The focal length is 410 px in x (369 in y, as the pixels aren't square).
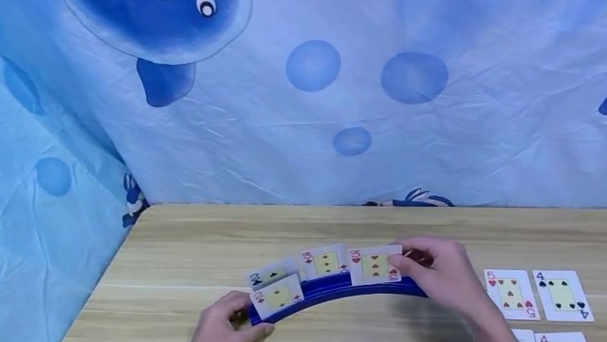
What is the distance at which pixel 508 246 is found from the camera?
59.6cm

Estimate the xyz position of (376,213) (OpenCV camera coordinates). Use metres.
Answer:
(0.127, 0.082, 0.696)

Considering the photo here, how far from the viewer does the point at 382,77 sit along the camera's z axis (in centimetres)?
55.3

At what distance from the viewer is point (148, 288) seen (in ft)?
2.079

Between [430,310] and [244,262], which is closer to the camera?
[430,310]

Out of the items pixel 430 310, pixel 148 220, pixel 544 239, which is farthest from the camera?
pixel 148 220

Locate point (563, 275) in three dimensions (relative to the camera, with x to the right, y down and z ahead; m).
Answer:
(0.381, 0.169, 0.541)

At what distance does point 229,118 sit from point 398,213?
1.059ft

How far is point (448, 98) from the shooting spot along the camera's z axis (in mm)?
548

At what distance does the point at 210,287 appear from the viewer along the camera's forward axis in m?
0.619

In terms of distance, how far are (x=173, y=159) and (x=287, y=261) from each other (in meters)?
0.307

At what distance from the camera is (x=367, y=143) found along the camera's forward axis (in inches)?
24.45

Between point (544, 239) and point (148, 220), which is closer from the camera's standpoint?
point (544, 239)

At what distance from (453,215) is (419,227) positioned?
7.1 cm

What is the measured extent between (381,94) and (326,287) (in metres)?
0.308

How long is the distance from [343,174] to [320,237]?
0.121 metres

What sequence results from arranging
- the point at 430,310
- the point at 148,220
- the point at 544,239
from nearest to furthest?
the point at 430,310
the point at 544,239
the point at 148,220

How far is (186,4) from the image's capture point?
20.18 inches

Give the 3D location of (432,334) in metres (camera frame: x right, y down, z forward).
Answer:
(0.169, 0.240, 0.505)

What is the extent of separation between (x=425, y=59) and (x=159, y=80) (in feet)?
1.162

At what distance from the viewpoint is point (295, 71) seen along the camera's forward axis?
0.558 metres

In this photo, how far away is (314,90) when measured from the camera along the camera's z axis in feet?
1.891
